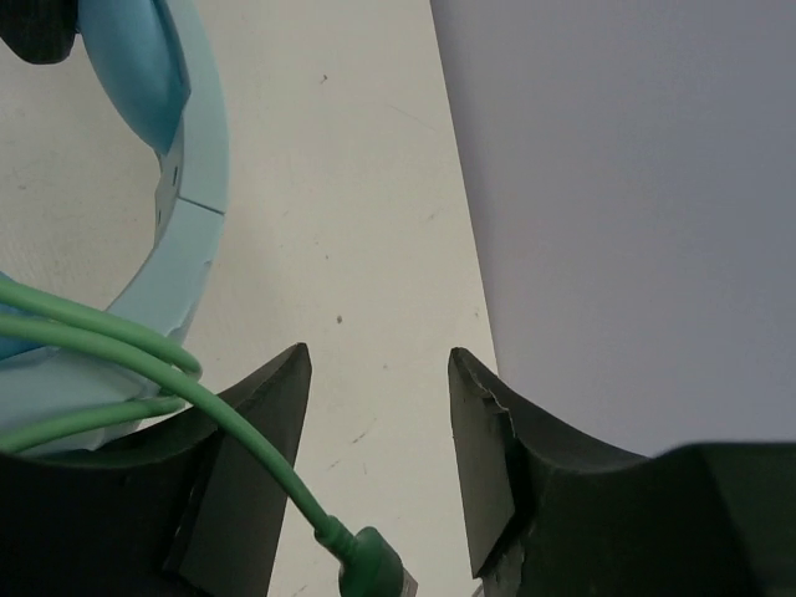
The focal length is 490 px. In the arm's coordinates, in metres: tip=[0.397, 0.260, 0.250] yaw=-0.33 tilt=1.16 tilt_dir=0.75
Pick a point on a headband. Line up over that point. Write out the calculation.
Headband: at (198, 161)
Spot straight below the gripper: (123, 342)
Offset right in the image ~ -0.067 m (as if seen from straight overhead; perspective puts the point's pixel right of the landing spot)
Offset up in the image ~ 0.041 m
Image right, in the arm's axes = (cos(yaw), sin(yaw)) = (cos(-0.33), sin(-0.33)) = (0.946, -0.324)
Image up, in the arm's axes = (-sin(yaw), cos(yaw)) = (0.324, 0.946)
Move = offset right * image right + offset up * image up = -0.067 * (0.946, -0.324) + 0.041 * (0.324, 0.946) = (-0.050, 0.060) m
Target = tip + move = (0.397, 0.260) + (-0.050, 0.060) = (0.347, 0.320) m
Length of the move = sqrt((-0.050)**2 + 0.060**2) = 0.078 m
Lined up before moving (within 0.02 m)? 0.078 >= 0.02, so no
